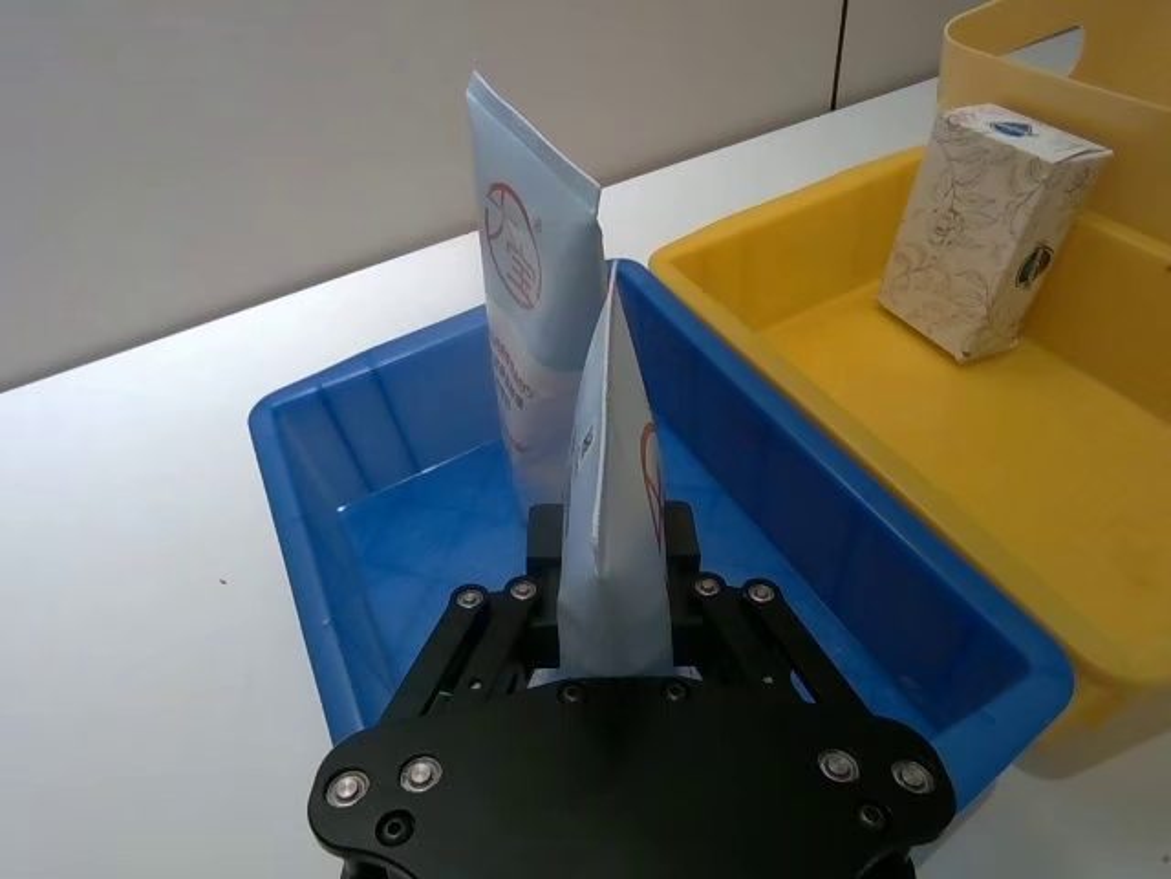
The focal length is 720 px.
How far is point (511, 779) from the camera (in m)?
0.106
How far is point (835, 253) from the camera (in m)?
0.374
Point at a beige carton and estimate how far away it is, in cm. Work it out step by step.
Position in the image: (1001, 184)
Edges: (911, 193), (1049, 263)
Size in pixels = sqrt((1049 - 911)^2 + (263 - 193)^2) = 155 px
Actual size ≈ 6.8 cm
Depth = focal length * actual size / size in pixels = 720 * 6.8 / 155 = 31.6 cm
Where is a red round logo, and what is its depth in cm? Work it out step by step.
Position in the image: (509, 237)
Edges: (496, 184), (527, 308)
Size in pixels = sqrt((527 - 496)^2 + (308 - 184)^2) = 128 px
Actual size ≈ 3.8 cm
Depth = focal length * actual size / size in pixels = 720 * 3.8 / 128 = 21.4 cm
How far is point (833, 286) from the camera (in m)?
0.390
